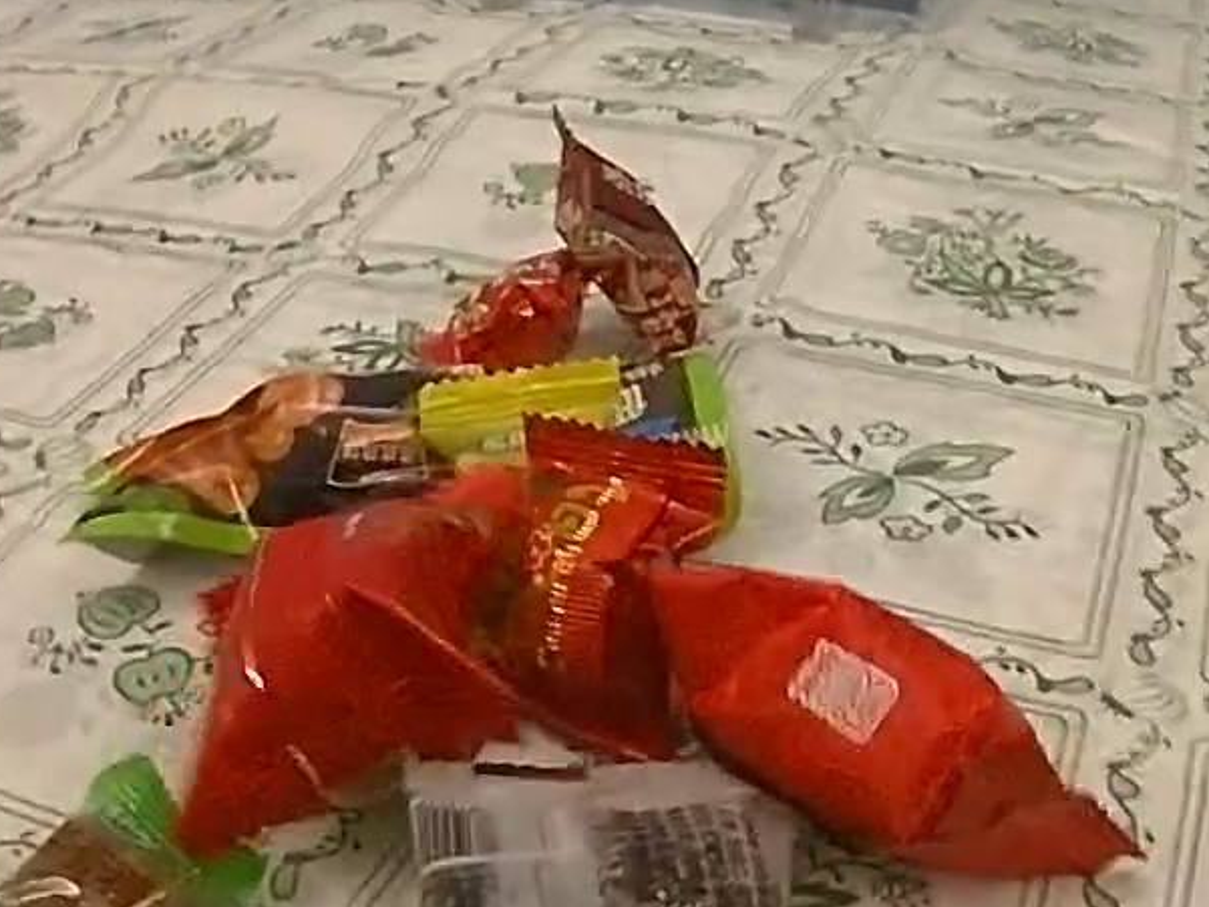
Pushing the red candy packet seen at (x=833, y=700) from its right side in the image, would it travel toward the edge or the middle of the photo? the middle
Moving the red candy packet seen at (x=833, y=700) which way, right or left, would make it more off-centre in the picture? right
